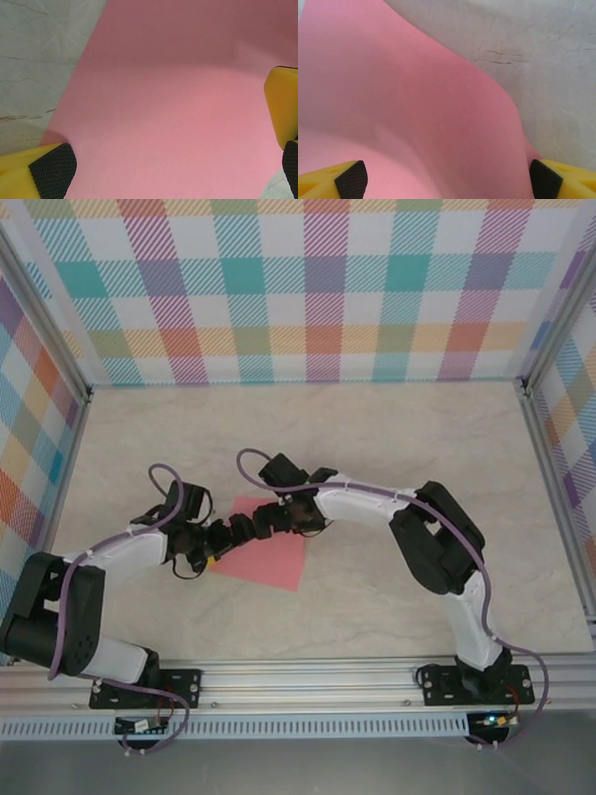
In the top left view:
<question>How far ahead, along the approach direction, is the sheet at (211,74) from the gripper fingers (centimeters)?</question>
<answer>4.4 centimeters forward.</answer>
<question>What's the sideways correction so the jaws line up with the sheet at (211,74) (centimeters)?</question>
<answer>About 2.0 centimeters to the right, I think.</answer>
